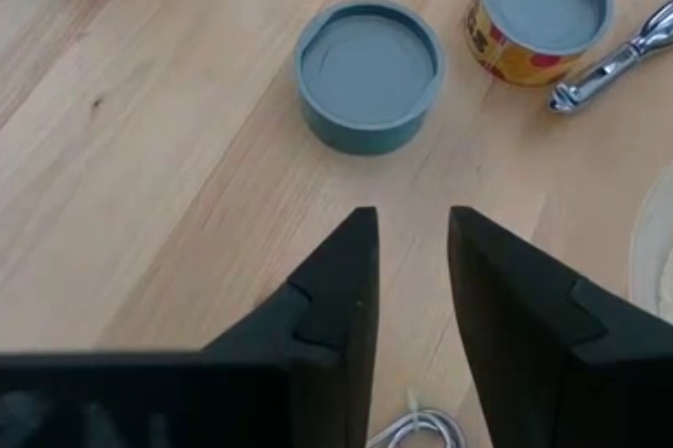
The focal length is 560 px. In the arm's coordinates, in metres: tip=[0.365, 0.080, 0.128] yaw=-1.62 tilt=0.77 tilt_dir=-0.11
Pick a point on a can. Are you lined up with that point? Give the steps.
Can: at (542, 4)
Where the gripper would land if lowered straight down: (367, 317)
Error right in the image ~ 0.079 m
Error up in the image ~ 0.139 m
Image right, in the arm's axes = (cos(yaw), sin(yaw)) = (cos(-1.62), sin(-1.62)) = (-0.049, -0.999)
Image up, in the arm's axes = (-sin(yaw), cos(yaw)) = (0.999, -0.049)
Move = error right * image right + error up * image up = 0.079 * (-0.049, -0.999) + 0.139 * (0.999, -0.049) = (0.135, -0.086) m
New position = tip + move = (0.365, 0.080) + (0.135, -0.086) = (0.500, -0.006) m
Length of the move = sqrt(0.135**2 + (-0.086)**2) = 0.160 m
Lined up (within 0.02 m)? 0.160 >= 0.02, so no
